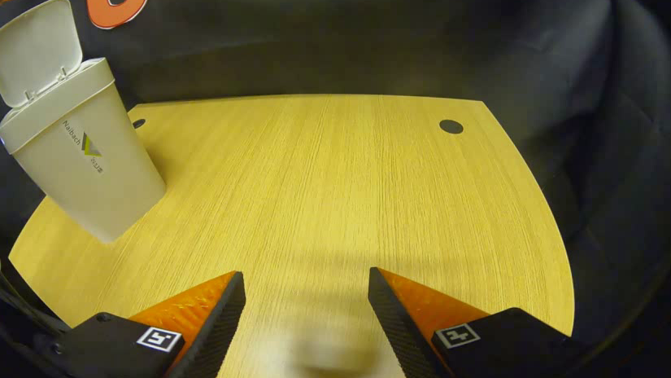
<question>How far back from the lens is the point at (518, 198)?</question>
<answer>36.2 centimetres</answer>
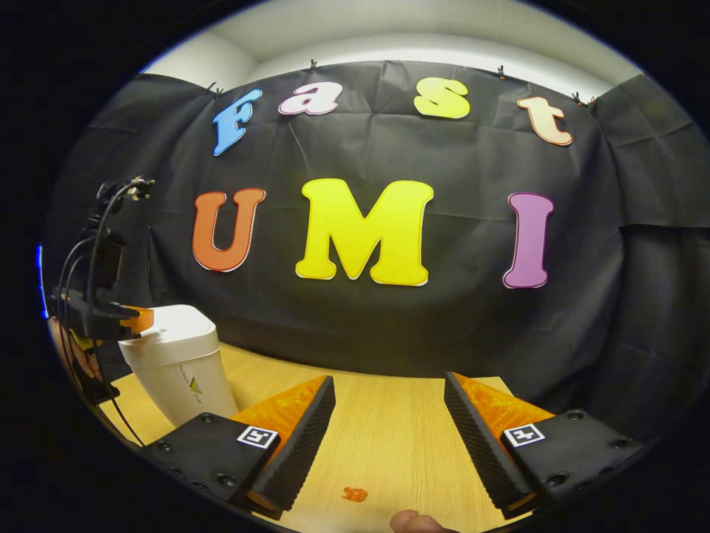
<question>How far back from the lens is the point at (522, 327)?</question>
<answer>53.5 centimetres</answer>
